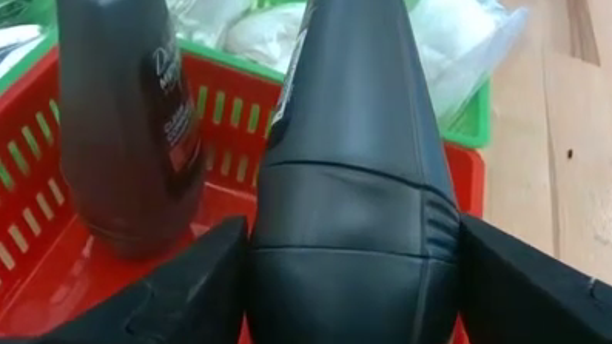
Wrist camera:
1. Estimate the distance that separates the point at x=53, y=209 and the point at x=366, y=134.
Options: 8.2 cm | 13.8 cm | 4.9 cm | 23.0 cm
13.8 cm
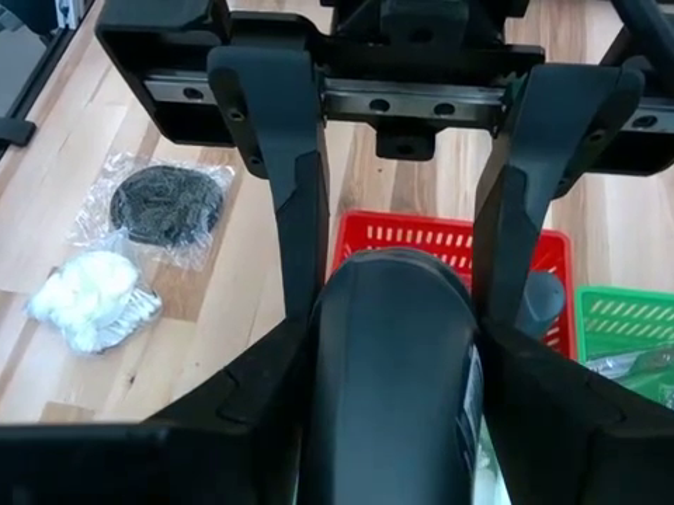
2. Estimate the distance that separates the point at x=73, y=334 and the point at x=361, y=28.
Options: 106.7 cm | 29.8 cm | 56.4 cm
29.8 cm
